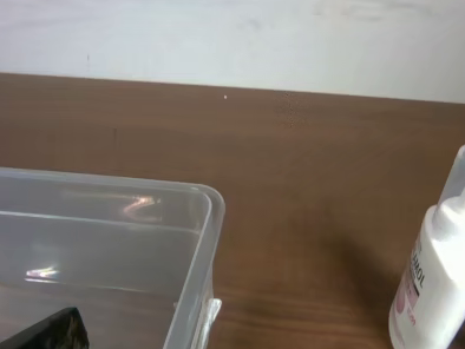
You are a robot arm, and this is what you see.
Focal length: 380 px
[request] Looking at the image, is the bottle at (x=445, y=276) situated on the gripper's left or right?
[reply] right
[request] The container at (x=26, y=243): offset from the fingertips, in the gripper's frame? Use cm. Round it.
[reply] left: 17; down: 7; forward: 15
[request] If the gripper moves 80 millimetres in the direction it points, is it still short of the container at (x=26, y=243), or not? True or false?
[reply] True
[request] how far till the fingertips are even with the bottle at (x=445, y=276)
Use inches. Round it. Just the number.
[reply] 3
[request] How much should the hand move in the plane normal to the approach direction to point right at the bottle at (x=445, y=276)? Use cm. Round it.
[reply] right: 9; down: 5
